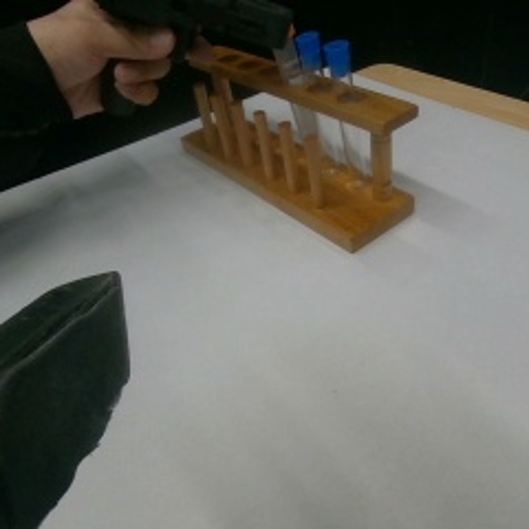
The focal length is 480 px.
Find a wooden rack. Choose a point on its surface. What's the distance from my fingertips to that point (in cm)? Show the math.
Where the fingertips would meet: pixel (347, 300), depth ≈ 11.2 cm
Wooden rack: pixel (347, 206), depth ≈ 35.6 cm
Forward = object depth - fingertip depth = 35.6 - 11.2 = 24.4 cm
Right of the fingertips ≈ 1.9 cm
Down from the fingertips ≈ -5.2 cm
Straight-line distance = sqrt(forward^2 + right^2 + down^2) = sqrt(24.4^2 + 1.9^2 + (-5.2)^2) = 25.0 cm
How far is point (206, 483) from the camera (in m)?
0.223
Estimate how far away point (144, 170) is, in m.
0.457
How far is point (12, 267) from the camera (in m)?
0.363
